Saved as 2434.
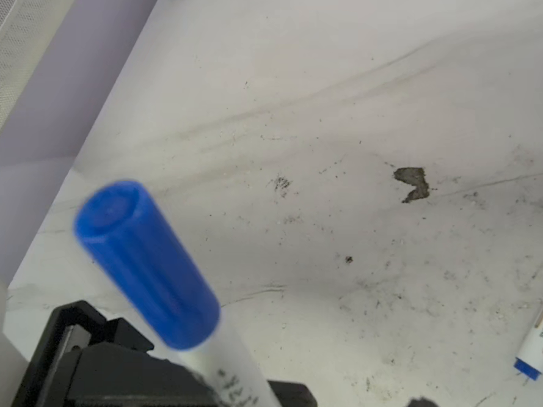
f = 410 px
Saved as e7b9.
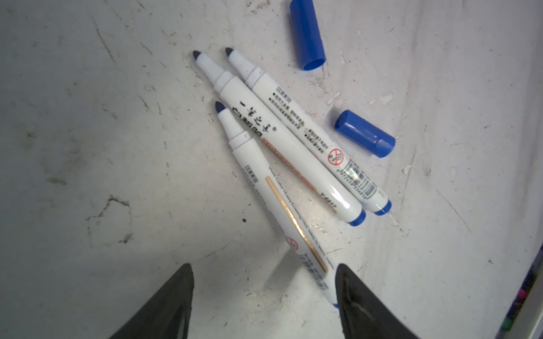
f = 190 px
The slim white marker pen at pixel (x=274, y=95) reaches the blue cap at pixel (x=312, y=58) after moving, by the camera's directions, 2.1 centimetres right, 2.2 centimetres up and 0.6 centimetres forward.
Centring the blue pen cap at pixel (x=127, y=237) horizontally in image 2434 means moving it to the right.
